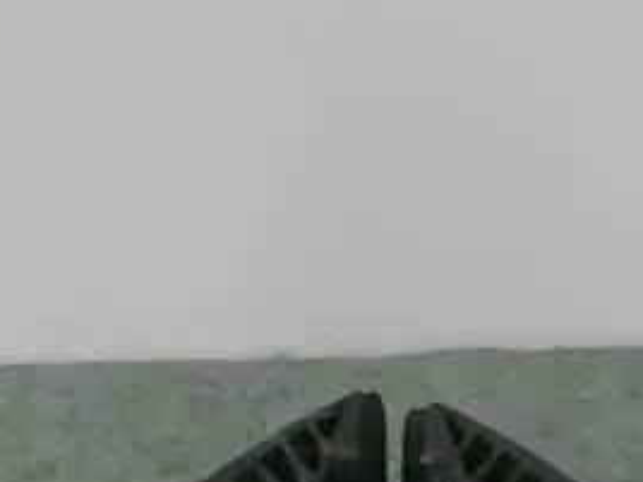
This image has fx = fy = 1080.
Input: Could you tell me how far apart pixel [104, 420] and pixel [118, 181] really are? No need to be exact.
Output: Around 11 centimetres.
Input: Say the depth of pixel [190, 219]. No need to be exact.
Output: Looks like 54 centimetres.
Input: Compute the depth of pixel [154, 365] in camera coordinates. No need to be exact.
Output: Estimated at 56 centimetres.
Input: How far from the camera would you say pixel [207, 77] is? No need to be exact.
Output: Somewhere near 51 centimetres.
